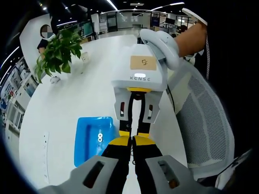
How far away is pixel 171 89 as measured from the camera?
0.371 metres

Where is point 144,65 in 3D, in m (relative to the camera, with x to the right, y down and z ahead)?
(0.013, -0.030, 0.077)

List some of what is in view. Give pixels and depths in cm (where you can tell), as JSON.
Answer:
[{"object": "mesh chair", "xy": [206, 117]}, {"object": "container", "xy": [89, 139], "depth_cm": 24.3}]

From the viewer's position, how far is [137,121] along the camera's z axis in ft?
0.946

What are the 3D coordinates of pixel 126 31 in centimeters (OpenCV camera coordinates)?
(-28.5, -413.1, 416.3)

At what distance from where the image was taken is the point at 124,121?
0.155 meters

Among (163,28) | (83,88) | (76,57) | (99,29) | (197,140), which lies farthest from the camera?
(99,29)

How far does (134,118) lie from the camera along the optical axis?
29.5 centimetres

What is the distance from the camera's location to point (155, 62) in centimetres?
7.7

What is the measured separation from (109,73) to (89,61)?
299 millimetres

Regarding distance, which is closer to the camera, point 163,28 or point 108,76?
point 108,76

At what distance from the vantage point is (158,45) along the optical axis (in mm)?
75

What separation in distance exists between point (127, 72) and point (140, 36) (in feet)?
0.167

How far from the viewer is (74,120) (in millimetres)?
290

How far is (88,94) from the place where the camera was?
373mm

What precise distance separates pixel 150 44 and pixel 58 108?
19.03 inches

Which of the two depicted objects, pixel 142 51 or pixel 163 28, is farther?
pixel 163 28

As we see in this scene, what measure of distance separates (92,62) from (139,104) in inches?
20.33
